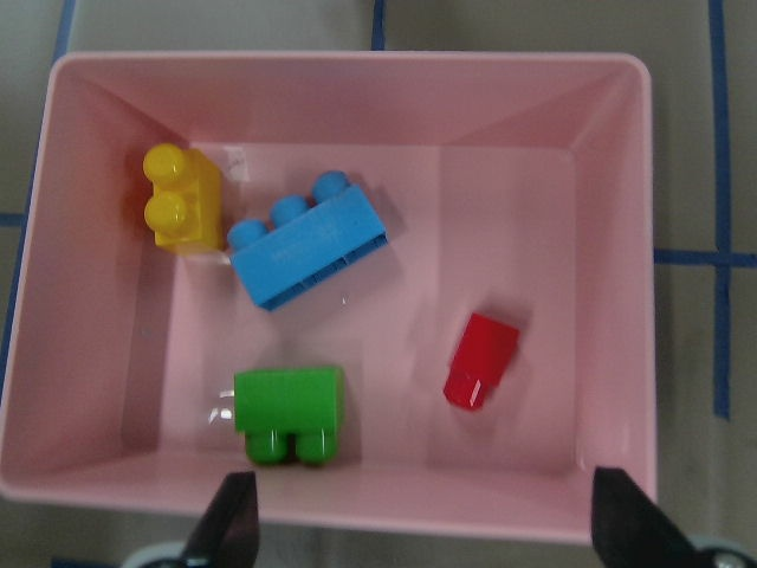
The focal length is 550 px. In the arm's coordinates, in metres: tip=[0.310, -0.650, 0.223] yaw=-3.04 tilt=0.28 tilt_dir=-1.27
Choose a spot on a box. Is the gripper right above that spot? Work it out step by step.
Box: pixel (503, 166)
Spot straight below the gripper: (419, 418)
Error right in the picture ≈ 0.065 m
Error up in the picture ≈ 0.175 m
Picture right, in the arm's axes = (cos(yaw), sin(yaw)) = (cos(-3.04), sin(-3.04)) = (-0.995, -0.101)
Picture up, in the arm's axes = (-sin(yaw), cos(yaw)) = (0.101, -0.995)
Move = error right * picture right + error up * picture up = 0.065 * (-0.995, -0.101) + 0.175 * (0.101, -0.995) = (-0.047, -0.181) m
Target = tip + move = (0.310, -0.650) + (-0.047, -0.181) = (0.263, -0.831) m
Length of the move = sqrt((-0.047)^2 + (-0.181)^2) = 0.187 m
Lined up (within 0.02 m)? 0.187 >= 0.02, so no
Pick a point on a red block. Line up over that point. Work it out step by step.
Red block: pixel (485, 352)
Spot straight below the gripper: (419, 418)
Error right in the picture ≈ 0.046 m
Error up in the picture ≈ 0.045 m
Picture right, in the arm's axes = (cos(yaw), sin(yaw)) = (cos(-3.04), sin(-3.04)) = (-0.995, -0.101)
Picture up, in the arm's axes = (-sin(yaw), cos(yaw)) = (0.101, -0.995)
Move = error right * picture right + error up * picture up = 0.046 * (-0.995, -0.101) + 0.045 * (0.101, -0.995) = (-0.041, -0.049) m
Target = tip + move = (0.310, -0.650) + (-0.041, -0.049) = (0.269, -0.699) m
Length of the move = sqrt((-0.041)^2 + (-0.049)^2) = 0.064 m
Lined up before the move (within 0.02 m)? 0.064 >= 0.02, so no
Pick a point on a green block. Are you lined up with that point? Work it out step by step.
Green block: pixel (279, 402)
Spot straight below the gripper: (419, 418)
Error right in the picture ≈ -0.089 m
Error up in the picture ≈ 0.014 m
Picture right, in the arm's axes = (cos(yaw), sin(yaw)) = (cos(-3.04), sin(-3.04)) = (-0.995, -0.101)
Picture up, in the arm's axes = (-sin(yaw), cos(yaw)) = (0.101, -0.995)
Move = error right * picture right + error up * picture up = -0.089 * (-0.995, -0.101) + 0.014 * (0.101, -0.995) = (0.090, -0.005) m
Target = tip + move = (0.310, -0.650) + (0.090, -0.005) = (0.400, -0.655) m
Length of the move = sqrt(0.090^2 + (-0.005)^2) = 0.090 m
Lined up (within 0.02 m)? 0.090 >= 0.02, so no
